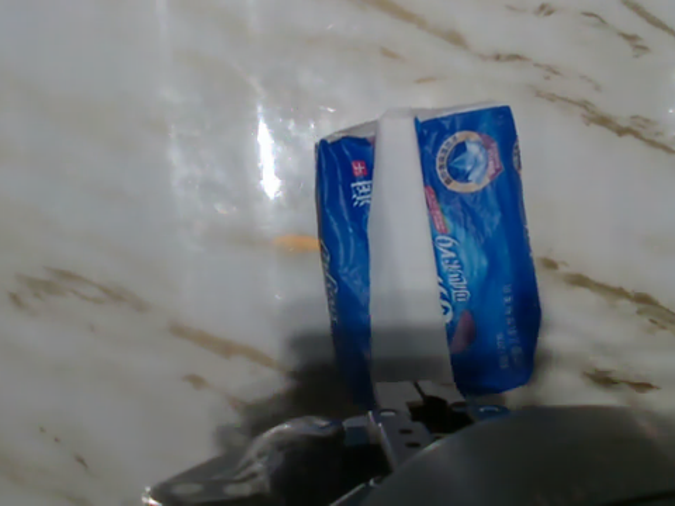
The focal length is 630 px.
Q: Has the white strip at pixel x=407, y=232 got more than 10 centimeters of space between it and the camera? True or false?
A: true
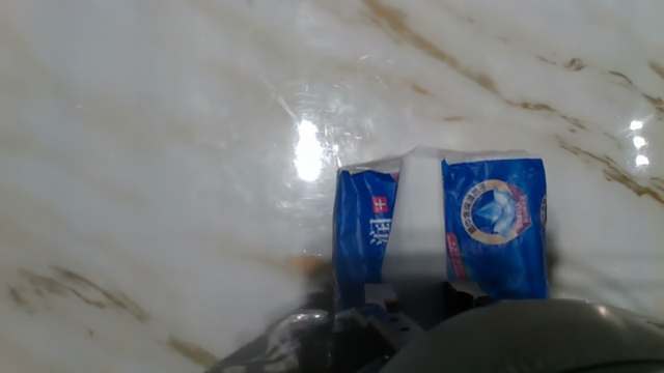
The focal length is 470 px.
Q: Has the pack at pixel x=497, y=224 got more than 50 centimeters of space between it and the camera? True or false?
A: false
